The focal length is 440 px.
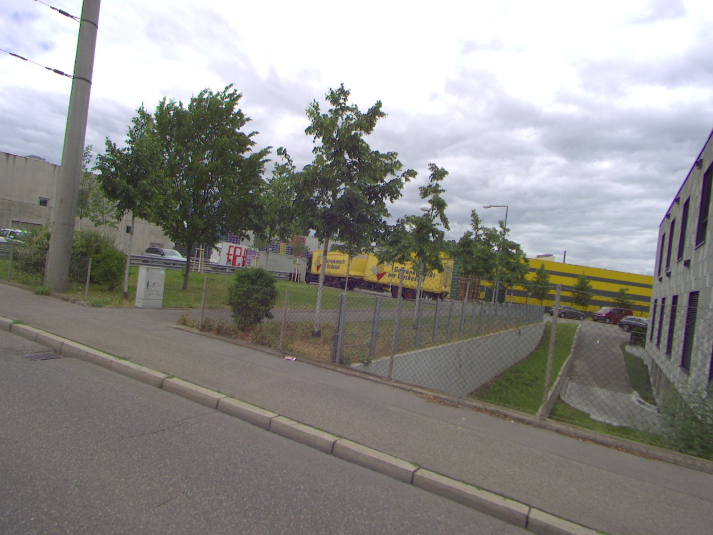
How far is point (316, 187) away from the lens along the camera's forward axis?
346 inches

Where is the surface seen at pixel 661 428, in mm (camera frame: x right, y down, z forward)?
(12365, 6302, 18405)

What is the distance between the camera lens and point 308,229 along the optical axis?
28.7 feet

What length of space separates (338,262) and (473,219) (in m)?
26.0

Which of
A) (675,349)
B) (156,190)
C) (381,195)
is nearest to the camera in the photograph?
(381,195)

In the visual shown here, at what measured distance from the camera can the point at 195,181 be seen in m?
16.8

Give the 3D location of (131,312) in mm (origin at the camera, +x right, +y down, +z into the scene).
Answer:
(-5295, 1016, 10048)

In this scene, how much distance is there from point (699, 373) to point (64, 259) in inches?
712

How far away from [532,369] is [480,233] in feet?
22.0

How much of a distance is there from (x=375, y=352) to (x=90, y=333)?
491cm

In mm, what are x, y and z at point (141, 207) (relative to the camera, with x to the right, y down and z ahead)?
(-6025, -1609, 12021)

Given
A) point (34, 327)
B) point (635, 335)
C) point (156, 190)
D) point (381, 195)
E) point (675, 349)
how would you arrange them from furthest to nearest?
point (635, 335) → point (675, 349) → point (156, 190) → point (381, 195) → point (34, 327)

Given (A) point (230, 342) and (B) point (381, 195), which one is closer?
(A) point (230, 342)

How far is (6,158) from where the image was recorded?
1370 inches

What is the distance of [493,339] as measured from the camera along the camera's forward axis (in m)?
16.9

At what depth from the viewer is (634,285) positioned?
232 feet

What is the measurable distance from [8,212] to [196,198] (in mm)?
28340

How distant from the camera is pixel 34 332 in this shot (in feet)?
21.9

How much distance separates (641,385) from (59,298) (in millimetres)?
27849

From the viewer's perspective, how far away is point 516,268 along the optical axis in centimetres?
2562

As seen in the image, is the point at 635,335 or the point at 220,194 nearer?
the point at 220,194

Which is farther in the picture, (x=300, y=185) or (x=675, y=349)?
(x=675, y=349)

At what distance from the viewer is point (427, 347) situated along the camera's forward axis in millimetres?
10806
